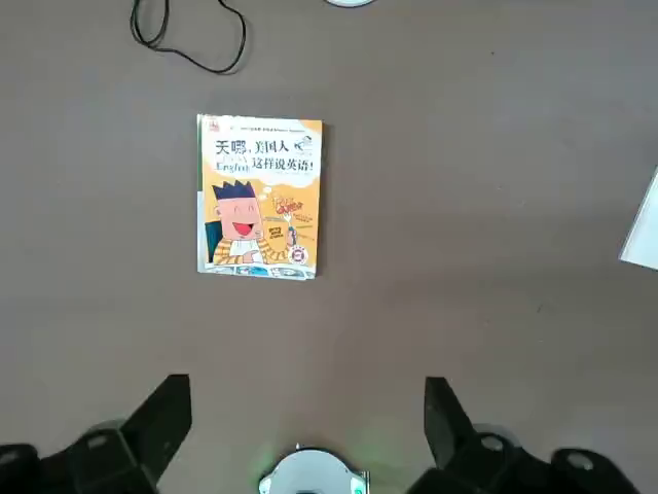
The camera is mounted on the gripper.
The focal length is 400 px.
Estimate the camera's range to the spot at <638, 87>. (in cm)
57.2 cm
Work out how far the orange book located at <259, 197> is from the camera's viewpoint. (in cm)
59.7 cm
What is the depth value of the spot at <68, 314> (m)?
0.677 m
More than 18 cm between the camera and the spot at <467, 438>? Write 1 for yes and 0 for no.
0
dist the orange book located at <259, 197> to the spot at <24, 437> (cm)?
64.2 cm
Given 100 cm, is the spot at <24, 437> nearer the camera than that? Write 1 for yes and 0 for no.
1
